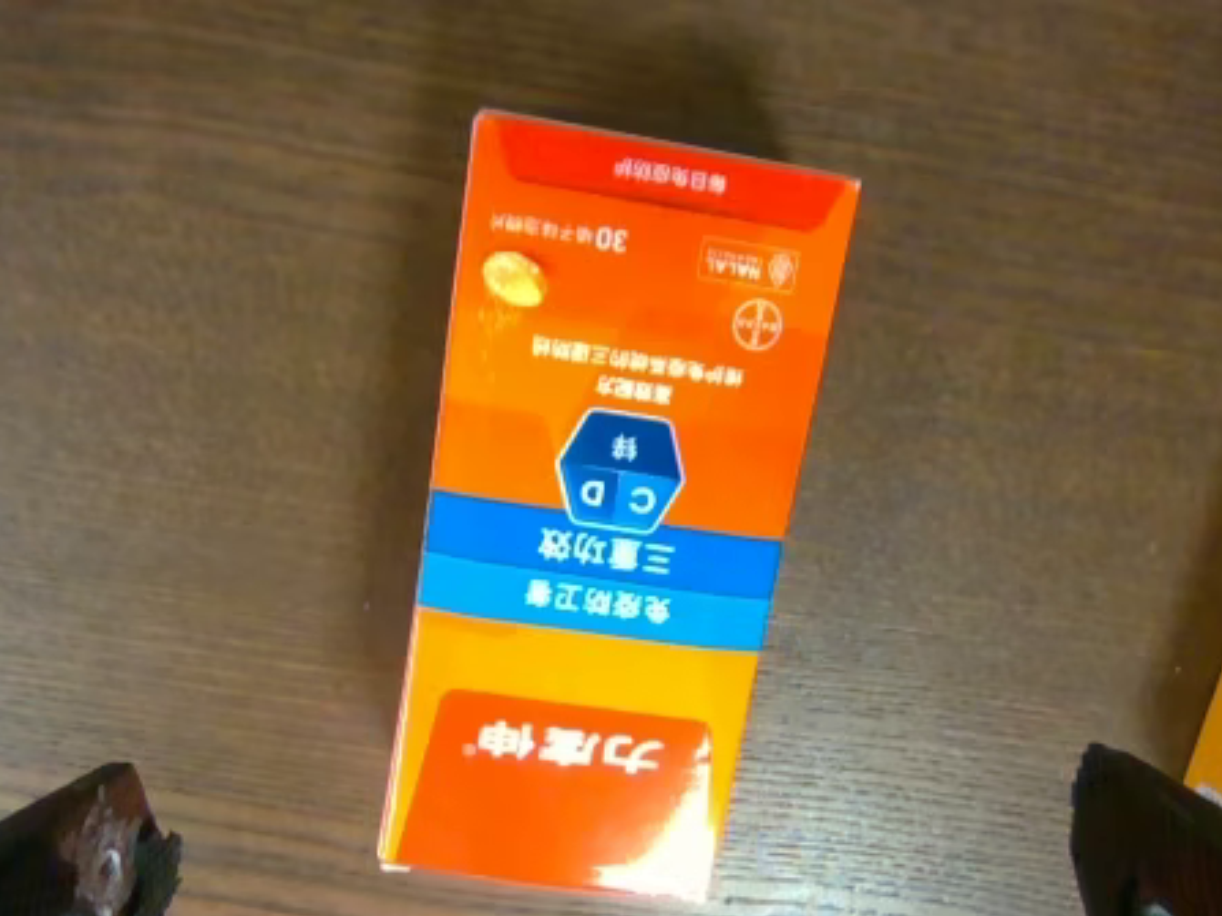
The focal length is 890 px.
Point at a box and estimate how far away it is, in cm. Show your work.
Position in the image: (652, 250)
Edges: (570, 886), (667, 146)
Size in pixels = √((667 − 570)² + (886 − 146)²) = 746 px
Physical size ≈ 14.2 cm
Distance = focal length × physical size / size in pixels = 890 × 14.2 / 746 = 16.9 cm
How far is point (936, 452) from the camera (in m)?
0.204
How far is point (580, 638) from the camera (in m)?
0.167
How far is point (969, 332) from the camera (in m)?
0.199
